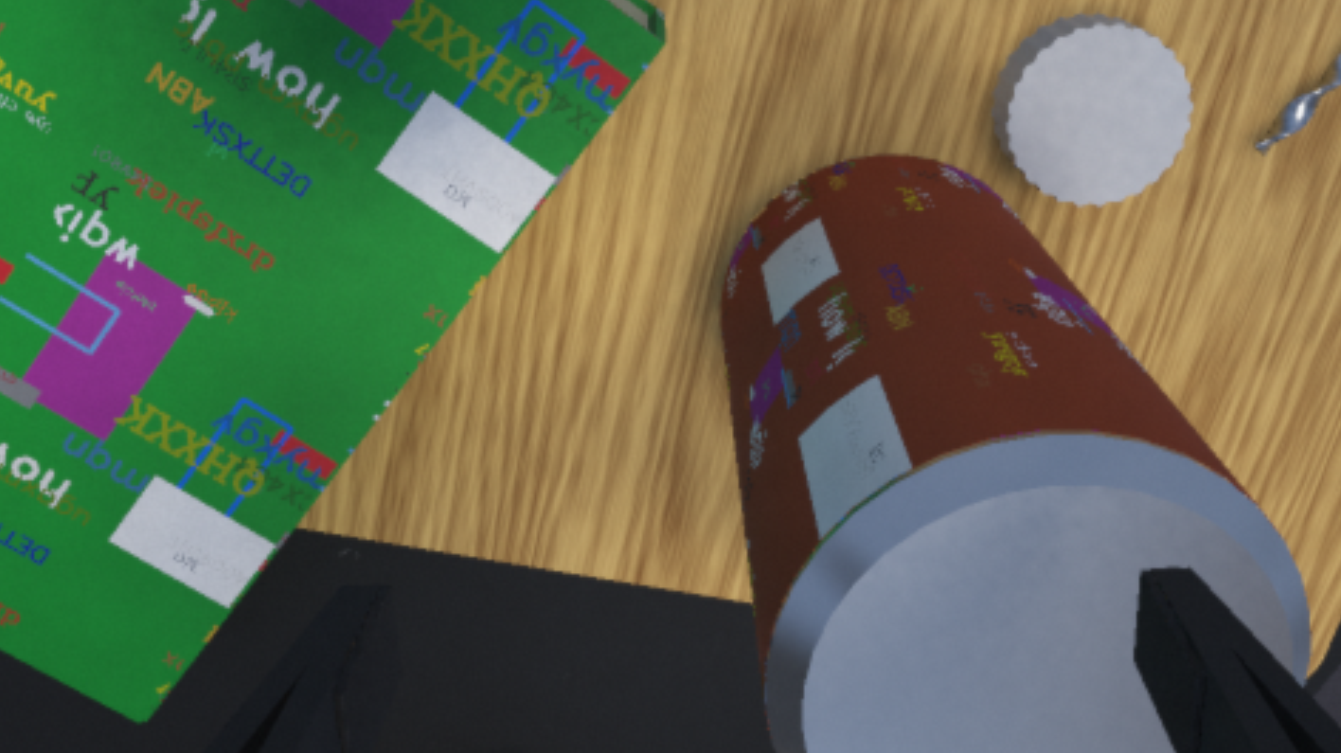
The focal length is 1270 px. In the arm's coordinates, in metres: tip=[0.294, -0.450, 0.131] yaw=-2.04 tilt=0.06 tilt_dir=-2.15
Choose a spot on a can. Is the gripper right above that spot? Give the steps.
Can: pixel (967, 535)
Spot straight below the gripper: (707, 173)
Error right in the image ≈ 0.025 m
Error up in the image ≈ -0.007 m
Image right, in the arm's axes = (cos(yaw), sin(yaw)) = (cos(-2.04), sin(-2.04)) = (-0.452, -0.892)
Image up, in the arm's axes = (-sin(yaw), cos(yaw)) = (0.892, -0.452)
Move = error right × image right + error up × image up = 0.025 × (-0.452, -0.892) + (-0.007) × (0.892, -0.452) = (-0.018, -0.019) m
Target = tip + move = (0.294, -0.450) + (-0.018, -0.019) = (0.276, -0.469) m
Distance to move = √((-0.018)² + (-0.019)²) = 0.026 m
Lined up (within 0.02 m)? 0.026 ≥ 0.02, so no
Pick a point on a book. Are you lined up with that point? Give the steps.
Book: pixel (154, 140)
Spot straight below the gripper: (707, 173)
Error right in the image ≈ -0.094 m
Error up in the image ≈ 0.019 m
Image right, in the arm's axes = (cos(yaw), sin(yaw)) = (cos(-2.04), sin(-2.04)) = (-0.452, -0.892)
Image up, in the arm's axes = (-sin(yaw), cos(yaw)) = (0.892, -0.452)
Move = error right × image right + error up × image up = -0.094 × (-0.452, -0.892) + 0.019 × (0.892, -0.452) = (0.059, 0.075) m
Target = tip + move = (0.294, -0.450) + (0.059, 0.075) = (0.353, -0.375) m
Distance to move = √(0.059² + 0.075²) = 0.095 m
Lined up (within 0.02 m)? 0.095 ≥ 0.02, so no
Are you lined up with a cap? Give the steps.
Cap: pixel (1092, 109)
Spot straight below the gripper: (707, 173)
Error right in the image ≈ 0.073 m
Error up in the image ≈ 0.012 m
Image right, in the arm's axes = (cos(yaw), sin(yaw)) = (cos(-2.04), sin(-2.04)) = (-0.452, -0.892)
Image up, in the arm's axes = (-sin(yaw), cos(yaw)) = (0.892, -0.452)
Move = error right × image right + error up × image up = 0.073 × (-0.452, -0.892) + 0.012 × (0.892, -0.452) = (-0.022, -0.071) m
Target = tip + move = (0.294, -0.450) + (-0.022, -0.071) = (0.272, -0.521) m
Distance to move = √((-0.022)² + (-0.071)²) = 0.074 m
Lined up (within 0.02 m)? 0.074 ≥ 0.02, so no
